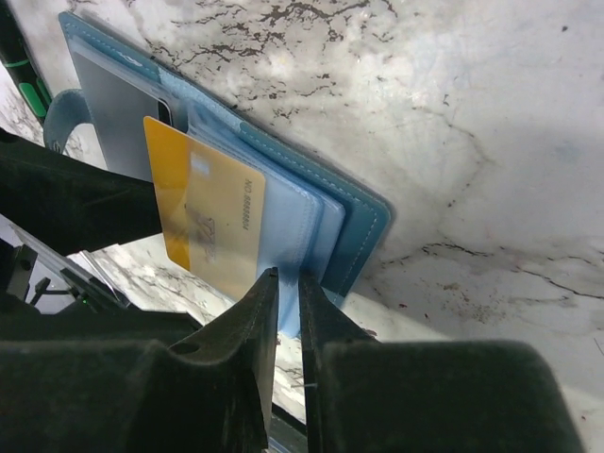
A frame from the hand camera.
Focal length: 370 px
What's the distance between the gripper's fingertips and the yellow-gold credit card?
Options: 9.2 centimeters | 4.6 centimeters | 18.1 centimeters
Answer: 4.6 centimeters
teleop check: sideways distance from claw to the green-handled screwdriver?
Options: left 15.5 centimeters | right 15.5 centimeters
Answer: left 15.5 centimeters
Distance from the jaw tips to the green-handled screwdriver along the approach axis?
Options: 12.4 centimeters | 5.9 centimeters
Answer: 12.4 centimeters
